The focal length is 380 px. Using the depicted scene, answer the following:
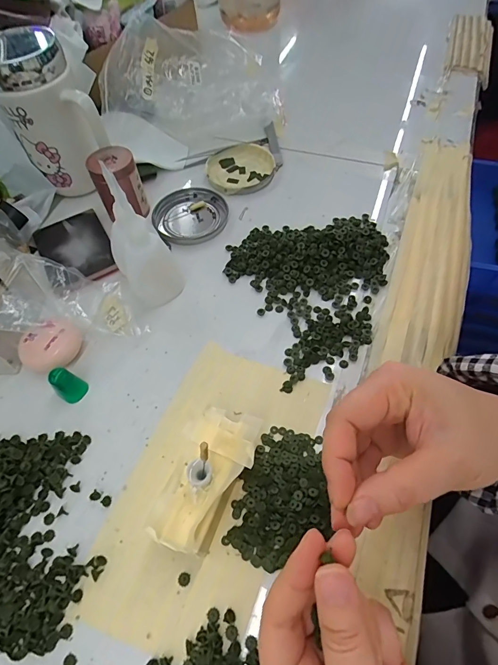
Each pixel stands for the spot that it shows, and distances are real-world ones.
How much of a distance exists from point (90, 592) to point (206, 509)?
92mm

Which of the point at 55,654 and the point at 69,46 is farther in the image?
the point at 69,46

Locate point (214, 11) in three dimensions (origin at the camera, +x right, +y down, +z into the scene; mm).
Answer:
(-64, -593, 695)

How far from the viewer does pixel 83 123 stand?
36.9cm

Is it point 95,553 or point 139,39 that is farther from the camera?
point 139,39

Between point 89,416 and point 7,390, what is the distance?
0.257ft

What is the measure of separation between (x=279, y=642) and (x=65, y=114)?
443mm

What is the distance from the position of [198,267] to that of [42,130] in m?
0.205

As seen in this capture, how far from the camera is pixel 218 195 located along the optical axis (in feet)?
1.363

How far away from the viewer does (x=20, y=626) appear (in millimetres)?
218

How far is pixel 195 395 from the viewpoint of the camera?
0.966ft

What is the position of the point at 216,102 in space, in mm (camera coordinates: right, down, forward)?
(-42, -292, 478)

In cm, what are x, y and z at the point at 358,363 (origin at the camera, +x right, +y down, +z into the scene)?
(8.9, 2.5, 30.5)

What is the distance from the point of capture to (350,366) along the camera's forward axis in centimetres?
30.4

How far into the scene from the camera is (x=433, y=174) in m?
0.418

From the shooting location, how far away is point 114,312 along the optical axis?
13.30 inches

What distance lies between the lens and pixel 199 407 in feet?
0.946

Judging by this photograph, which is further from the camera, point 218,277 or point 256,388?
point 218,277

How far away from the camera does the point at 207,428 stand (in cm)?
24.9

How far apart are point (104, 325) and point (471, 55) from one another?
0.675 meters

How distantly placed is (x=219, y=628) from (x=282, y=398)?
14.7cm

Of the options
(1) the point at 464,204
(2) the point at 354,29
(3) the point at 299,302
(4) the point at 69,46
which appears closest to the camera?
(3) the point at 299,302

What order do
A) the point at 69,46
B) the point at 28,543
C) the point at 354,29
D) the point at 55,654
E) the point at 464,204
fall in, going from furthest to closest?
the point at 354,29
the point at 69,46
the point at 464,204
the point at 28,543
the point at 55,654
